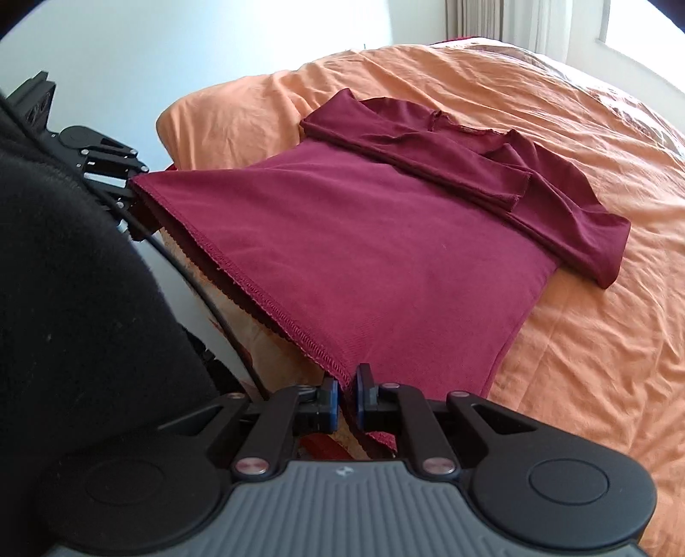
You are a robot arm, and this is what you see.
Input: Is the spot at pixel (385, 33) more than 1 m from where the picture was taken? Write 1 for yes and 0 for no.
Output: 1
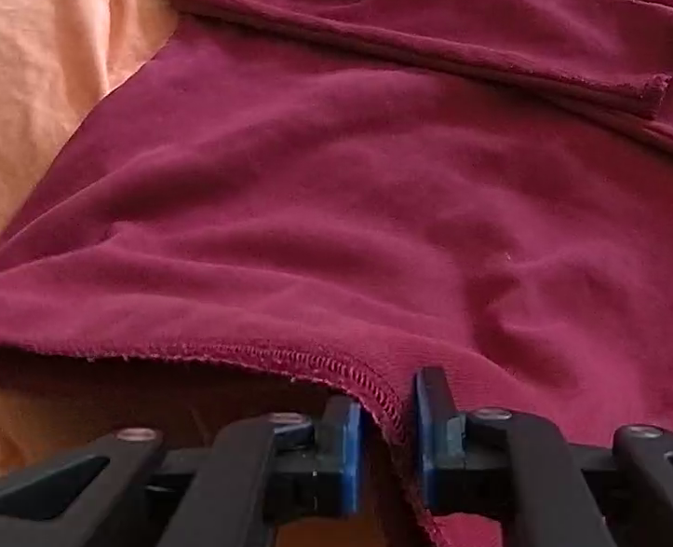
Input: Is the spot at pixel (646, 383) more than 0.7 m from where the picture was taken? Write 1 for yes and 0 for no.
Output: 0
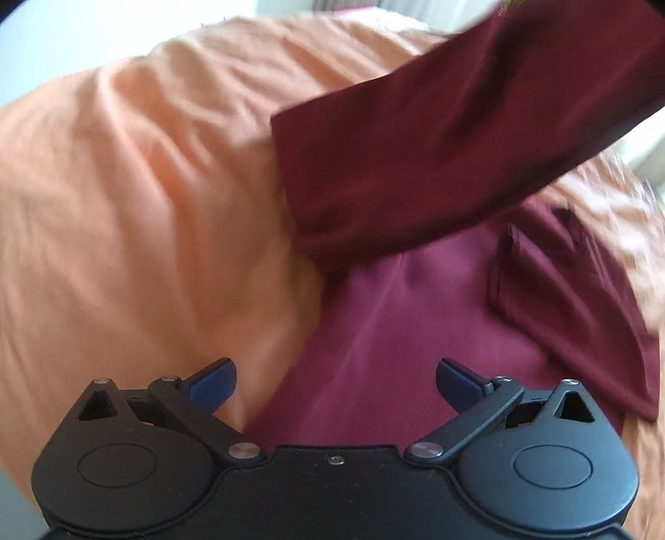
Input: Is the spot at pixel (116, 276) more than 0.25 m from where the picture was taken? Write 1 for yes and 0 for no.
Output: 0
